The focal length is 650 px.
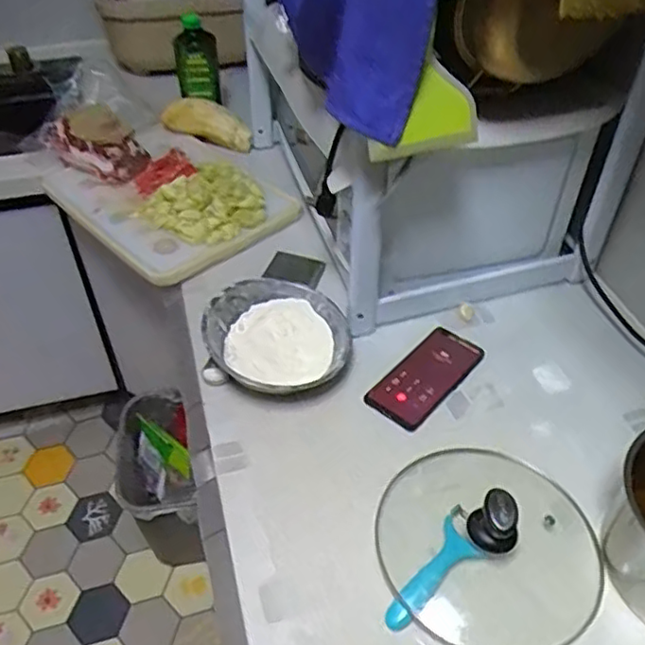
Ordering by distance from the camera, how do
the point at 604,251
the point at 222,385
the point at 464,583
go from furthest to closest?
the point at 604,251
the point at 222,385
the point at 464,583

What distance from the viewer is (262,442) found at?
0.773 meters

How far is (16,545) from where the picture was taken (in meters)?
1.436

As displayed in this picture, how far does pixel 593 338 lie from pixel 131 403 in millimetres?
936

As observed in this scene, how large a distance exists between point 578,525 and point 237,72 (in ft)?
3.221

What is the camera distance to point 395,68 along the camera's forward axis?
2.006 feet

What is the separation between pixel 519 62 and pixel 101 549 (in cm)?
129.2

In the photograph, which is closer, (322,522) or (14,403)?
(322,522)

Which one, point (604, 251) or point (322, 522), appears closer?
point (322, 522)

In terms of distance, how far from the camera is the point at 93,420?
1.616 m

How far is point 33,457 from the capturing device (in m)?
1.556

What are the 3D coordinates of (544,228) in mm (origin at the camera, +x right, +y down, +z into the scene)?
(311, -132, 914)

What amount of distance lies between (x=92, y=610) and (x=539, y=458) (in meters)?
1.033

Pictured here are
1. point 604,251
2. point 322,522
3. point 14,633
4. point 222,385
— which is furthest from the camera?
point 14,633

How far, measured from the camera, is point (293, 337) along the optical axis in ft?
2.796

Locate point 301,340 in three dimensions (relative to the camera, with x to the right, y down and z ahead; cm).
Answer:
(-2.8, 2.4, 85.0)

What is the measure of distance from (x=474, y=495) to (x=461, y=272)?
0.337 meters

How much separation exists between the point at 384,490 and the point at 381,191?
0.326m

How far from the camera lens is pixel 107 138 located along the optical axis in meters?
1.118

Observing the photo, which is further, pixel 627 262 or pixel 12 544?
pixel 12 544

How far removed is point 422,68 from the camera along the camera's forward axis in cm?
61.1

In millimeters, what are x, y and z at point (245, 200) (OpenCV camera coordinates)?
(-124, -197, 1046)

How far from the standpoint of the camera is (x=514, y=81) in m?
0.701
